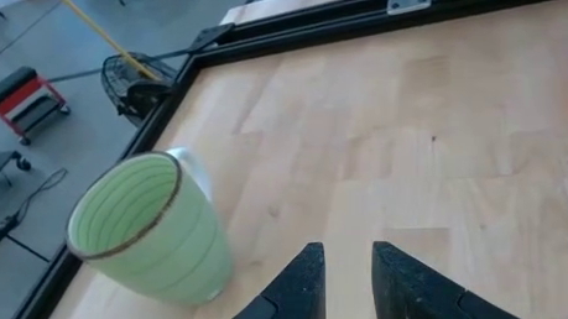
The range from the camera to the point at (449, 244) is 10.6 inches.
The point at (255, 291) lies at roughly 12.0 inches from the camera.
The photo places the point at (110, 14) at a depth of 173.0 inches.
Straight-line distance, the point at (306, 89) to the point at (255, 291): 9.8 inches.
In the depth comparison of the point at (366, 57) and the point at (481, 62), the closer one is the point at (481, 62).
The distance from the point at (366, 57) to the point at (3, 22) is 264.0 inches.
In camera coordinates, the point at (3, 22) has a depth of 223.6 inches.
From the lens, the point at (306, 89) is about 18.4 inches away.
